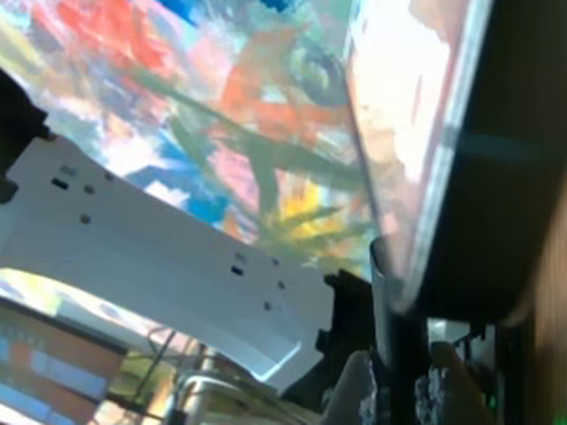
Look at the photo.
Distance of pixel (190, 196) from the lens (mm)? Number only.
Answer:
1338
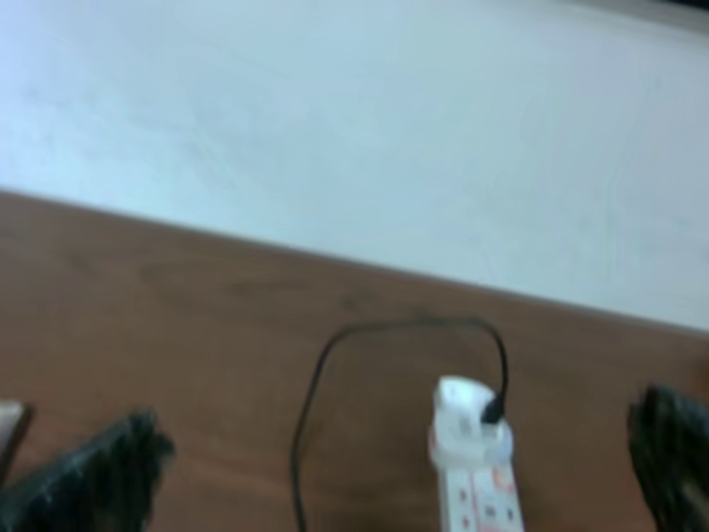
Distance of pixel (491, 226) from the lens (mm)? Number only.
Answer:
631
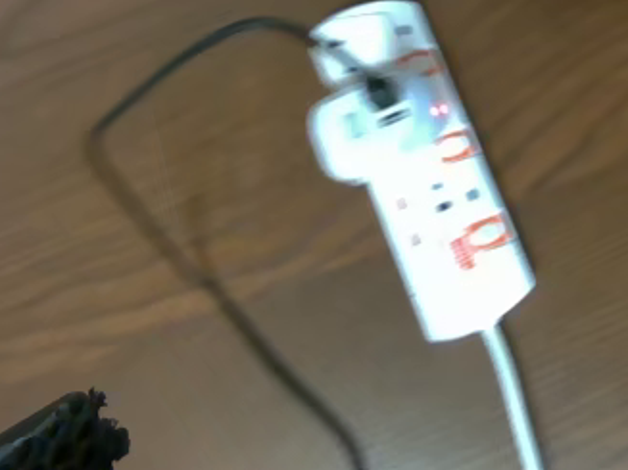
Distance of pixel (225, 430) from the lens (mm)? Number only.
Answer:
413
